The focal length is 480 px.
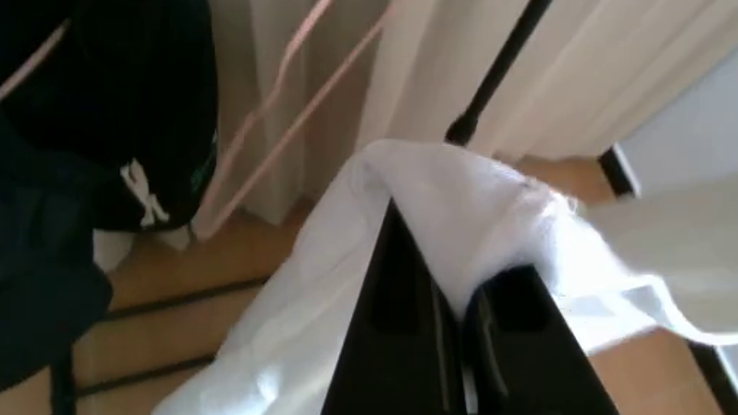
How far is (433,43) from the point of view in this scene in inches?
35.15

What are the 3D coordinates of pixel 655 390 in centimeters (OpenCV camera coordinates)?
(86.8, 55.8, 138.2)

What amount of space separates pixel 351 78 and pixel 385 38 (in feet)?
0.386

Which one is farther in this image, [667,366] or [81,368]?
[667,366]

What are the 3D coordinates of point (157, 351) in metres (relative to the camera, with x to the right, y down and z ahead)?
(-0.510, 0.347, 1.184)

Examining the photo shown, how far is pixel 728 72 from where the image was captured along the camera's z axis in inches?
46.50

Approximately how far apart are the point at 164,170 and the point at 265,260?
0.767 meters

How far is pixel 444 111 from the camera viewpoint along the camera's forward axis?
1.053 metres

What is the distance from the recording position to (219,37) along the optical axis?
2.285 ft

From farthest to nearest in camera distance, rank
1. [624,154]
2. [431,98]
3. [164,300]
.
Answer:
[624,154] > [164,300] > [431,98]

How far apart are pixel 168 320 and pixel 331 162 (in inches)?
22.33

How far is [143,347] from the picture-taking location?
1.183 m

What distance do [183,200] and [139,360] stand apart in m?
0.690

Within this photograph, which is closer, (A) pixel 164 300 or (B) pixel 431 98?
(B) pixel 431 98

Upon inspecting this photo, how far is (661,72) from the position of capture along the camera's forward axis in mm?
1180

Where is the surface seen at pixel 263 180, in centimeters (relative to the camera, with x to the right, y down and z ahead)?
(-23.1, -6.0, 107.1)

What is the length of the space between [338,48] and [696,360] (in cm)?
147.2

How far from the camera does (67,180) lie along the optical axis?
37.7 cm

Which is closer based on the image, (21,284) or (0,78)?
(0,78)

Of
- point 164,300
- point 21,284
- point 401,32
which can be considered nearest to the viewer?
point 21,284

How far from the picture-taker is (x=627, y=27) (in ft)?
3.130

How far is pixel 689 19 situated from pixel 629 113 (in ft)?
1.333

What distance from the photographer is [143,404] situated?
3.689 ft
